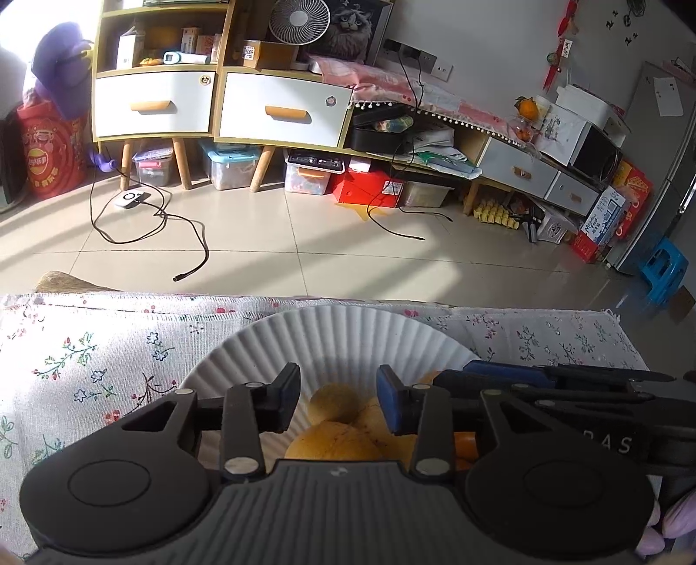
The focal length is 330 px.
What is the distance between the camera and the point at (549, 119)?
111.6 cm
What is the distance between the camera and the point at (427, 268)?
91.9 cm
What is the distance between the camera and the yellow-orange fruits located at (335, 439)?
12.6 cm
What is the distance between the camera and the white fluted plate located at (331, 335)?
18.8 cm
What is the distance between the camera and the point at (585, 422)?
7.5 cm
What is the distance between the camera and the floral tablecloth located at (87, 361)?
15.6 cm
